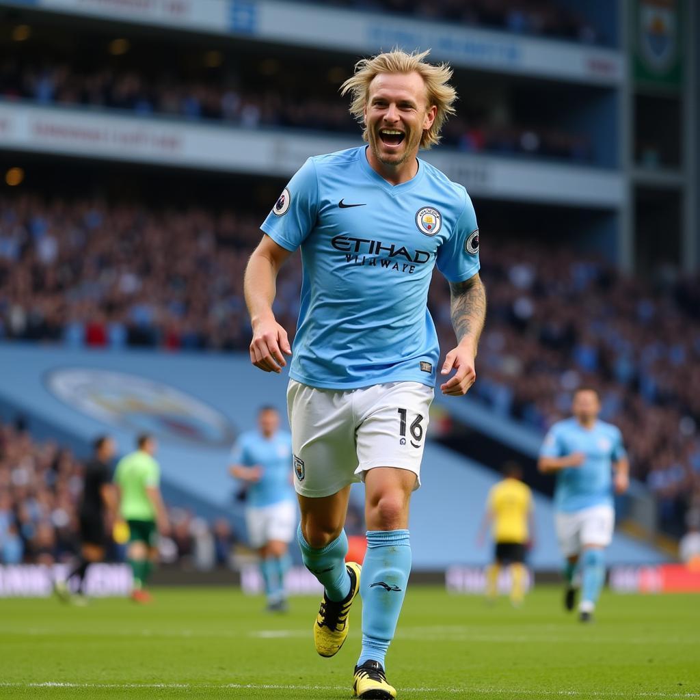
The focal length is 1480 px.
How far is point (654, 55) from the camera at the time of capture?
164 ft

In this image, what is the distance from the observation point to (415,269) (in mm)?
6855

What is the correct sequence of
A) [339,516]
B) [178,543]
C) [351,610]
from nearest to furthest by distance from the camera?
1. [339,516]
2. [351,610]
3. [178,543]

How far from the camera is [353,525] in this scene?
95.0 ft

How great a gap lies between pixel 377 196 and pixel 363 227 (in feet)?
0.63

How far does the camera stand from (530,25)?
154 ft

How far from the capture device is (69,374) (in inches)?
1296

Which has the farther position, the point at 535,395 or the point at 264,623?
the point at 535,395

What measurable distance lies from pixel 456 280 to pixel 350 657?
357cm

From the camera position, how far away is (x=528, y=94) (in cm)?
5069

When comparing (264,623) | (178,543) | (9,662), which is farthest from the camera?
(178,543)

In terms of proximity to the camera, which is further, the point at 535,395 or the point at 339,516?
the point at 535,395

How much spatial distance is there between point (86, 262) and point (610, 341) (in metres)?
15.5

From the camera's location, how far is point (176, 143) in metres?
40.4

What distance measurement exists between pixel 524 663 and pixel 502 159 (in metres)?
37.4

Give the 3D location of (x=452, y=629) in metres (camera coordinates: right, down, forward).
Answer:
(0.97, 2.63, 13.98)

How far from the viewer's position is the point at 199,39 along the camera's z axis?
42.7 m

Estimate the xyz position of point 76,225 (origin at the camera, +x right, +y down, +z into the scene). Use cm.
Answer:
(-670, -304, 3641)

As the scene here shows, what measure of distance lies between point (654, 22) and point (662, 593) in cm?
2681

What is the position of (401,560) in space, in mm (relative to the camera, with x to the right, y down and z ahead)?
(226, 922, 6512)

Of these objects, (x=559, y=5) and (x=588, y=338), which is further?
(x=559, y=5)

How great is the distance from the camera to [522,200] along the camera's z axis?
4644 cm

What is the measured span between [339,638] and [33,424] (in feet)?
77.0
